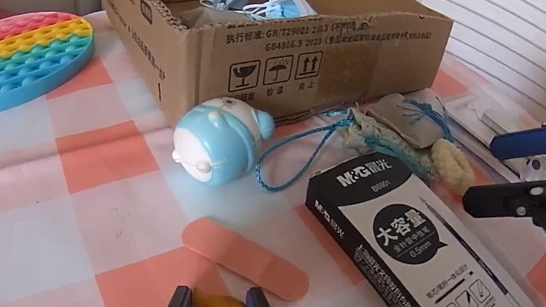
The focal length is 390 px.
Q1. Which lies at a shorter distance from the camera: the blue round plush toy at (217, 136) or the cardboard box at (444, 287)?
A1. From the camera's viewpoint, the closer of the blue round plush toy at (217, 136) and the cardboard box at (444, 287) is the cardboard box.

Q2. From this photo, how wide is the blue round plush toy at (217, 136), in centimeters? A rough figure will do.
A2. A gripper closing on the blue round plush toy at (217, 136) needs an opening of about 4 cm.

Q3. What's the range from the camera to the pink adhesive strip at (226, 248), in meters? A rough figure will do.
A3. The pink adhesive strip at (226, 248) is at a depth of 0.19 m.

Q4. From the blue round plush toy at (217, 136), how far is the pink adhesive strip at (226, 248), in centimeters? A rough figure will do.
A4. In the real scene, the blue round plush toy at (217, 136) and the pink adhesive strip at (226, 248) are separated by 6 cm, point to point.

